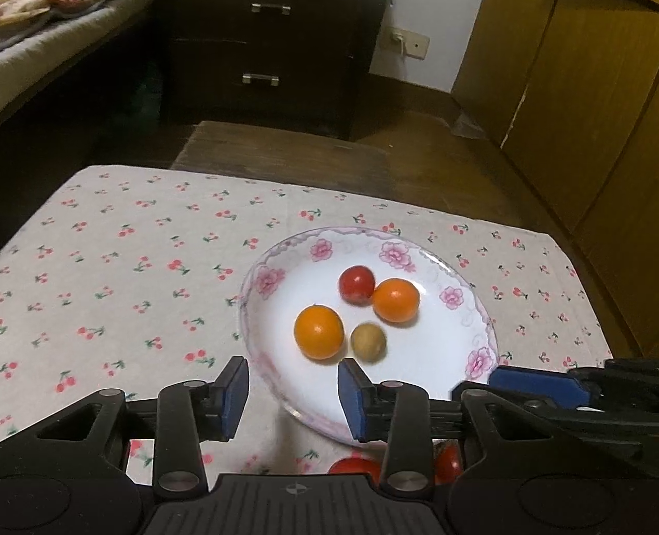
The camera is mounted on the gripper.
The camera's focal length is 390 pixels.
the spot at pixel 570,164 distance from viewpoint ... 81.5 cm
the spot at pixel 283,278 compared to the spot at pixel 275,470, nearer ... the spot at pixel 275,470
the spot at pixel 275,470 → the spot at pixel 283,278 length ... 14.2 cm
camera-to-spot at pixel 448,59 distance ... 131.2 cm
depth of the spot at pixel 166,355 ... 24.0 cm
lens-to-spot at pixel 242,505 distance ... 5.3 cm
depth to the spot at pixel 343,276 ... 29.6 cm
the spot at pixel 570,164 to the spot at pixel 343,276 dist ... 83.6 cm
